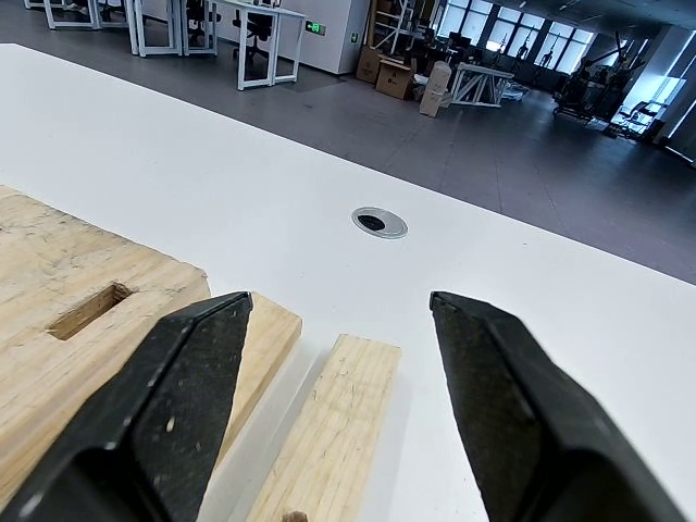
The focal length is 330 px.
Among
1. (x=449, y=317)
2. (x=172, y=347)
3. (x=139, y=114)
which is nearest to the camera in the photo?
(x=172, y=347)

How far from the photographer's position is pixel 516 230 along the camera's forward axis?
38.4 centimetres

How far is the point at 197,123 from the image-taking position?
1.406 ft

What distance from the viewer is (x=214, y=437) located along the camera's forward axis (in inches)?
3.22

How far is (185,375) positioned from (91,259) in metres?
0.135

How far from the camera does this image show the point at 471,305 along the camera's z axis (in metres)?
0.079

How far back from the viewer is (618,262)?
371mm

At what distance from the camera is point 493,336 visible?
68 millimetres

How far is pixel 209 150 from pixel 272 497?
369mm

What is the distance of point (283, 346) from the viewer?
173 millimetres

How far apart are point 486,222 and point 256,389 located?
333 millimetres

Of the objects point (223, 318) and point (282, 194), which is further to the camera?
point (282, 194)

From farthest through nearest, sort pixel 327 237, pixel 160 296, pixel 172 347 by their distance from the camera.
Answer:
pixel 327 237 → pixel 160 296 → pixel 172 347

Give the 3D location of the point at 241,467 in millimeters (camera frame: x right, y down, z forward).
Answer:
(-44, 81, 145)

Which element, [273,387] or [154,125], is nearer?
[273,387]

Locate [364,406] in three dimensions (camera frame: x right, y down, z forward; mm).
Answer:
(10, 58, 153)

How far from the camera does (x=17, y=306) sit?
13.1 centimetres

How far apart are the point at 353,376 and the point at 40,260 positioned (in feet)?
0.521

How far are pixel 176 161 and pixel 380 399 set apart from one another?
1.066 ft

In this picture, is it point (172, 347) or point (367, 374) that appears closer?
point (172, 347)

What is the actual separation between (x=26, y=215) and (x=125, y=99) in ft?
1.181

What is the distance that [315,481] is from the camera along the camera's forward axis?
125 millimetres

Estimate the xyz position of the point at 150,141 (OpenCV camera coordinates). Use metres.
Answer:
(-0.215, -0.156, 0.369)
